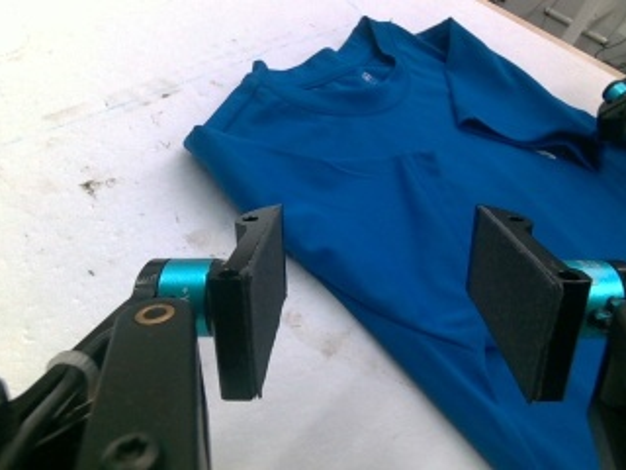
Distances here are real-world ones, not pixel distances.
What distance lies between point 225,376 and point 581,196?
0.271 m

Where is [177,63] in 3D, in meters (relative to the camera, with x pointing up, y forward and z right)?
(0.102, 0.257, -0.080)

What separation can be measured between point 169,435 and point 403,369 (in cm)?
12.6

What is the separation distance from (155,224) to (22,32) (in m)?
0.156

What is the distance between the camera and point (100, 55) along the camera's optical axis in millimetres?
245

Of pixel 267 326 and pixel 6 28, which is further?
pixel 6 28

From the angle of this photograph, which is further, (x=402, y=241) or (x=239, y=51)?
(x=239, y=51)

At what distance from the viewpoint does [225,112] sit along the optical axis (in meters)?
0.228

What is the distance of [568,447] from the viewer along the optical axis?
150mm

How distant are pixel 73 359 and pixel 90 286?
0.093 meters

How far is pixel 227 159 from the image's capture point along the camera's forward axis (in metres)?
0.188

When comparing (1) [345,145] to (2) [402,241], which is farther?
(1) [345,145]

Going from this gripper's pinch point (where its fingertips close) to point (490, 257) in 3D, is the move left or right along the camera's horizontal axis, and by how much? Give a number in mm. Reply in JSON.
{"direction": "right", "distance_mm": 26}

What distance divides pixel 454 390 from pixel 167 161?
15.9cm

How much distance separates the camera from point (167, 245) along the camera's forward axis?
0.567 ft

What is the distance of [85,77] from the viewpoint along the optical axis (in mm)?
229

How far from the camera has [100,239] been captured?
168mm

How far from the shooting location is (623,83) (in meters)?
0.275

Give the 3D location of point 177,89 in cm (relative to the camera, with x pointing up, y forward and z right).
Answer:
(8.1, 24.1, -7.5)

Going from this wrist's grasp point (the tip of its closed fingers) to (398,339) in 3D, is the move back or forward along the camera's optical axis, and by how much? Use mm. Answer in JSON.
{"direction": "forward", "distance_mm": 52}

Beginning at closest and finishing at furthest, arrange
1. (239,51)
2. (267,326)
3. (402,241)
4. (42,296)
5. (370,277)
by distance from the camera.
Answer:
1. (267,326)
2. (42,296)
3. (370,277)
4. (402,241)
5. (239,51)

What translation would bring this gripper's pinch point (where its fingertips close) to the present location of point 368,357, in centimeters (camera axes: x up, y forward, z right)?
(-4.5, 5.0, 0.4)

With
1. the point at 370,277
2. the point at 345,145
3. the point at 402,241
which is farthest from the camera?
the point at 345,145

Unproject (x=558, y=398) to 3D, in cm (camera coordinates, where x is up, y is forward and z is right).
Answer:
(-3.2, 7.9, 4.8)

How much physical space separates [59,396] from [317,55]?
0.271m

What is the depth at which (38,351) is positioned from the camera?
137 mm

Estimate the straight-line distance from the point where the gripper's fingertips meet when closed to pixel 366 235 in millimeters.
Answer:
87
